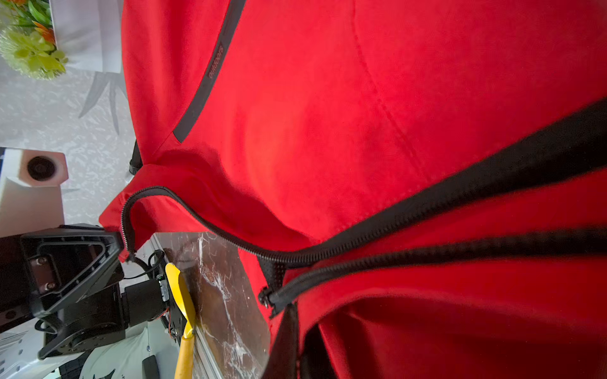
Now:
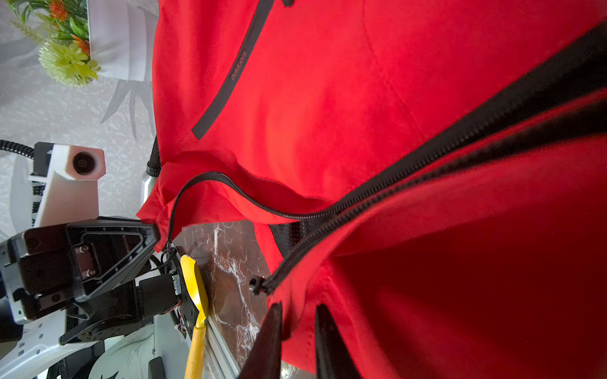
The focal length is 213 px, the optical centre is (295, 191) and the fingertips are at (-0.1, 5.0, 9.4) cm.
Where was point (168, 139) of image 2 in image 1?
[147, 140]
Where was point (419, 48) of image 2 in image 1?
[421, 69]
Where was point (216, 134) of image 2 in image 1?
[198, 138]
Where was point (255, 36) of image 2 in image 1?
[232, 28]
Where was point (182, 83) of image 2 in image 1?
[153, 82]
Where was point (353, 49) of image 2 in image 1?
[342, 58]
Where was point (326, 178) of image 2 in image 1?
[311, 209]
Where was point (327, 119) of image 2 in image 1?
[312, 140]
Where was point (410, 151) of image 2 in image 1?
[412, 193]
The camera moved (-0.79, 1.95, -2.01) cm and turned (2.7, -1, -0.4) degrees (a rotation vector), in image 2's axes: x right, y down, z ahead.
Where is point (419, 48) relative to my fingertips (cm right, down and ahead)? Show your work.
Same point in image 1: (421, 69)
Lens distortion: small, but non-square pixels can throw off triangulation
Depth: about 7.6 cm
Right of the camera: about 4.4 cm
Down from the camera: about -4.8 cm
From the fingertips = (right, down, depth) - fingertips = (4.4, -4.8, 7.6) - (-0.1, 5.0, 9.4) = (4.5, -9.8, -1.8) cm
Would closing now pinch that exact spot? no
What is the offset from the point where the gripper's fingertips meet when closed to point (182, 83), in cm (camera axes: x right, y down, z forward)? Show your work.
Same point in image 1: (153, 82)
Lens distortion: small
With the camera's turn undone = (153, 82) rotated by (-2.7, 1, 0.4) degrees = (162, 95)
Disparity in x = 162 - 182 = -20 px
Pixels from centre = 162 - 295 = -133 px
Depth = (focal length * move right - pixels from centre * move ahead) / disparity = (213 * (-0.79) - (-133) * (-2.01)) / (-20) = (-168.27 - 267.33) / (-20) = -435.6 / (-20) = 21.8 cm
Right of the camera: about -11.6 cm
Down from the camera: about -10.4 cm
From the fingertips = (right, down, depth) - fingertips = (-11.6, -10.4, 21.8) - (-0.1, 5.0, 9.4) = (-11.5, -15.4, 12.4) cm
Would closing now pinch that exact spot? no
